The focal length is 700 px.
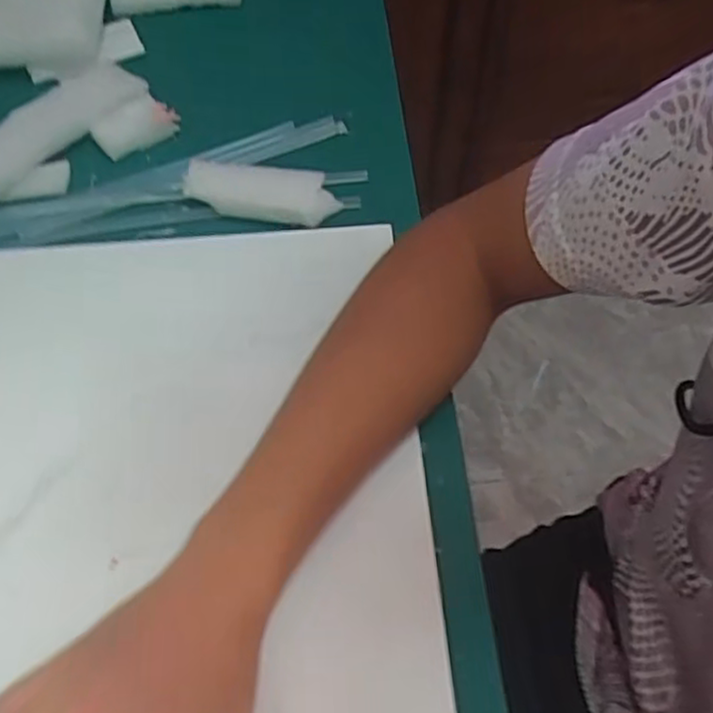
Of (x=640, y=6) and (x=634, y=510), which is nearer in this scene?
(x=634, y=510)

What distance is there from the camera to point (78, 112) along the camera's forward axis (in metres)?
0.526

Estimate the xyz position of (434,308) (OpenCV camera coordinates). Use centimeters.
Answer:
(4.2, -2.6, 37.5)

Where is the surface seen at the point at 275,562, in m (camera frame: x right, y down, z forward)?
(-0.037, 0.094, 0.326)

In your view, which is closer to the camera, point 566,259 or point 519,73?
point 566,259

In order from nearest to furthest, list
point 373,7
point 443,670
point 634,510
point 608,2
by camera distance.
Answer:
1. point 443,670
2. point 634,510
3. point 373,7
4. point 608,2

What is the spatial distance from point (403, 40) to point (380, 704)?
91.4cm

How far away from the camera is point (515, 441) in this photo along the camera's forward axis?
3.968 ft

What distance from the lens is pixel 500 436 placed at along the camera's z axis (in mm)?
1236

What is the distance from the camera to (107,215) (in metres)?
0.496

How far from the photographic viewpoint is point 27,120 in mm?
518

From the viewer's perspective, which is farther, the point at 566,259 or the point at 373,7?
the point at 373,7

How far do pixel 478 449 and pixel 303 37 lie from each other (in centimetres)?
72.5

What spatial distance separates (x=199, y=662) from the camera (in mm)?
304

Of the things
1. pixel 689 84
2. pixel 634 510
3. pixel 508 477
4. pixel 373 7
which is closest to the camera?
pixel 689 84

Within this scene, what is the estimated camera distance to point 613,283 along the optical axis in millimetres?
330

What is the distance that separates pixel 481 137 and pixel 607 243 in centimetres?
97.3

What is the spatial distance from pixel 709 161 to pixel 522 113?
0.973 metres

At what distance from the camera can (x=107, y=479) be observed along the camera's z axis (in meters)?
0.398

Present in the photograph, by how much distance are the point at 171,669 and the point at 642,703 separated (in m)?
0.280

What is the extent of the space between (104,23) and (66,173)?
183 mm

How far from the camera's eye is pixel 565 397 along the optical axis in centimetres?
124.1

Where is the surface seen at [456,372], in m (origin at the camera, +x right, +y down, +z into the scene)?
(0.054, 0.008, 0.386)
